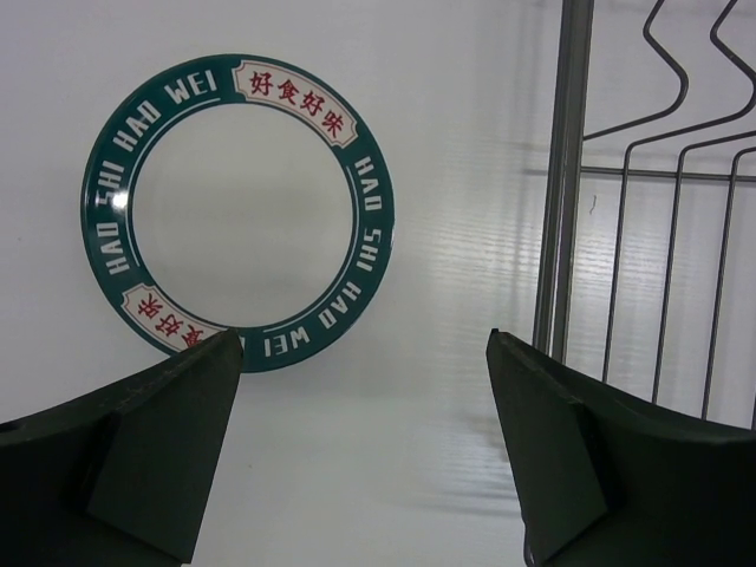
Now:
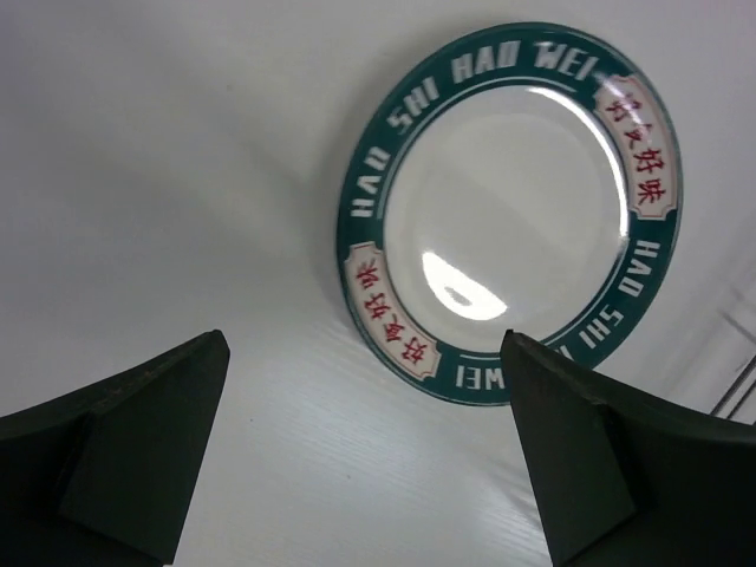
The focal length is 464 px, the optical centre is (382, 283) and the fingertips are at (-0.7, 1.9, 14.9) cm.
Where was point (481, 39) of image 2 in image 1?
[120, 117]
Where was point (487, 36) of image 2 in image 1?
[122, 112]
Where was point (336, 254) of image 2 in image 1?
[112, 306]
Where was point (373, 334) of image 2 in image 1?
[173, 346]
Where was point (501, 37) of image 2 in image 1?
[132, 106]
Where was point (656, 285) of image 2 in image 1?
[388, 188]
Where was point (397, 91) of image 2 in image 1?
[87, 182]
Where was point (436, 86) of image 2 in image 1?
[115, 163]
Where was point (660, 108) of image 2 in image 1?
[281, 65]
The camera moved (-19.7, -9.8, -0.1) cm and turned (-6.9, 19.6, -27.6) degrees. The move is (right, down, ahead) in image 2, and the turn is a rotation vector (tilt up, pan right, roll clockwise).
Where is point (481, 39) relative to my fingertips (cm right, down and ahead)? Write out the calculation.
Same point in image 1: (120, 117)
Lens distortion: small
Without the rotation = (120, 117) rotated by (6.9, -19.6, 27.6) degrees = (3, -198)
Disparity in x = 3 − 481 = -478 px
Pixels from centre = 3 − 382 = -379 px
Depth = (focal length × move right − pixels from centre × move ahead) / disparity = (464 × (-19.7) − (-379) × (-0.1)) / (-478) = (-9140.8 − 37.9) / (-478) = -9178.7 / (-478) = 19.2 cm
Right of the camera = (x − centre x) × depth / focal length = (481 − 382) × 19.2 / 464 = 4.1 cm
Down from the camera = (y − centre y) × depth / focal length = (39 − 283) × 19.2 / 464 = -10.1 cm
Offset = (right, down, depth) − fingertips = (4.1, -10.1, 19.2) − (-0.7, 1.9, 14.9) = (4.8, -12.0, 4.3) cm
Would closing now pinch that exact spot? no
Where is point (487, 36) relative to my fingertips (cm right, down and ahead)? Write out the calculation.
Same point in image 1: (122, 112)
Lens distortion: small
Without the rotation = (122, 112) rotated by (6.9, -19.6, 27.6) degrees = (9, -202)
Disparity in x = 9 − 487 = -478 px
Pixels from centre = 9 − 382 = -373 px
Depth = (focal length × move right − pixels from centre × move ahead) / disparity = (464 × (-19.7) − (-373) × (-0.1)) / (-478) = (-9140.8 − 37.3) / (-478) = -9178.1 / (-478) = 19.2 cm
Right of the camera ≈ 4.4 cm
Down from the camera ≈ -10.4 cm
Offset = (right, down, depth) − fingertips = (4.4, -10.4, 19.2) − (-0.7, 1.9, 14.9) = (5.1, -12.3, 4.3) cm
Would closing now pinch that exact spot? no
